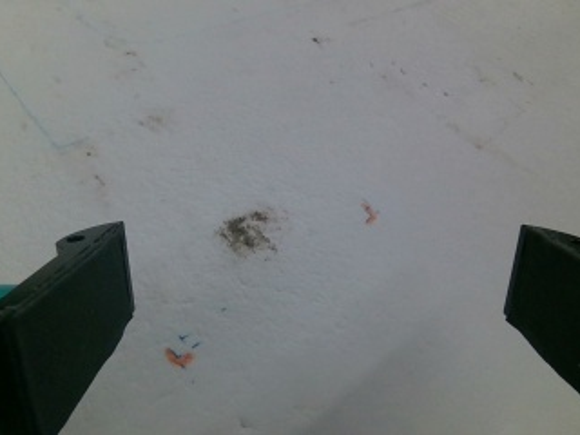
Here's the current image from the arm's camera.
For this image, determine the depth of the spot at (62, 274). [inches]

2.6

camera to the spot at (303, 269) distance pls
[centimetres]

15.5

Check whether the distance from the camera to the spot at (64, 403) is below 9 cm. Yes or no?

Yes.

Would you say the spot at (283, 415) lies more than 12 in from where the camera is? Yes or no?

No.

